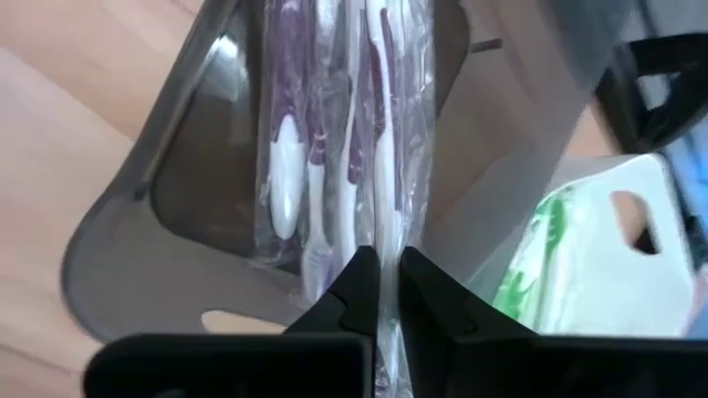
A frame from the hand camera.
From where the picture was taken, the spot at (19, 74) is about 5.1 inches away.
The grey tray near (166, 210) appears at a camera distance of 6.3 inches.
Checking the wrapped purple-handled toothbrush near (385, 166) against the spot at (319, 180), the one with less depth is the wrapped purple-handled toothbrush near (385, 166).
